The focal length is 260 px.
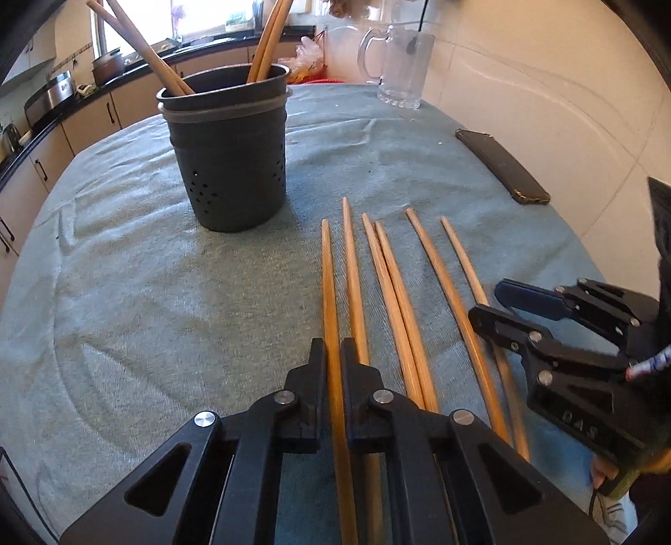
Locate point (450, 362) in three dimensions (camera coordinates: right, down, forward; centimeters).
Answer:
(6.6, 4.7, 13.1)

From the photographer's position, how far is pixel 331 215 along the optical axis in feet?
0.61

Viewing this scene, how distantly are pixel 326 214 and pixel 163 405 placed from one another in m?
0.17

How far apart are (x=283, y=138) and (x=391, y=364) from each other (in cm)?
15.1

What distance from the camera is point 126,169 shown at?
217mm

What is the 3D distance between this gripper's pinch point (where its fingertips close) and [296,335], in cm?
2.1

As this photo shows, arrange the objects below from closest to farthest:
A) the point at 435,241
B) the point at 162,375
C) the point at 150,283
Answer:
the point at 162,375 < the point at 150,283 < the point at 435,241

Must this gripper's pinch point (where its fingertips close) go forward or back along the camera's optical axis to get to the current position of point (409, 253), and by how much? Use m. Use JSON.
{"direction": "forward", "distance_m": 0.043}

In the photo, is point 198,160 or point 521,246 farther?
point 521,246

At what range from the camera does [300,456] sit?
100 mm

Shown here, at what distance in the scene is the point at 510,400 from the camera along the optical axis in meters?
0.12

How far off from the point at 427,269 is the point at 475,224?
82mm

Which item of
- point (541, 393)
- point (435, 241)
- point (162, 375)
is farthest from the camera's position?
point (435, 241)

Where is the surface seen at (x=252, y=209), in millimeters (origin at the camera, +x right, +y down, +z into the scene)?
(-54, -46, 161)

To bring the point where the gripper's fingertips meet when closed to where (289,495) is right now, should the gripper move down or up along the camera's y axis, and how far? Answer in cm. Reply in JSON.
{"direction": "down", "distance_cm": 6.6}

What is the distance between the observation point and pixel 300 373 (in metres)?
0.09

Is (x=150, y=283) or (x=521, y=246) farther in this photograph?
(x=521, y=246)

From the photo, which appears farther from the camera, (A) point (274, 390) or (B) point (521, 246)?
(B) point (521, 246)

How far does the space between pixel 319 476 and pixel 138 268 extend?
174 millimetres

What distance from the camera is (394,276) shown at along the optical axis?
0.509 ft

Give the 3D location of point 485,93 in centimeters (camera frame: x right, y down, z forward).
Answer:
(31.4, -38.5, 36.0)

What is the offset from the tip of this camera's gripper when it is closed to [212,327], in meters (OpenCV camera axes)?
(-0.067, -0.008, 0.001)

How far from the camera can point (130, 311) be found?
0.13 m

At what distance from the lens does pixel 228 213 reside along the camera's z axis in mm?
155

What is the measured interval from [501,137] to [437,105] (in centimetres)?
20.4

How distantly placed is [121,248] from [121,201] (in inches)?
2.90

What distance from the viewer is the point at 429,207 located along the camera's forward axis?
204 millimetres
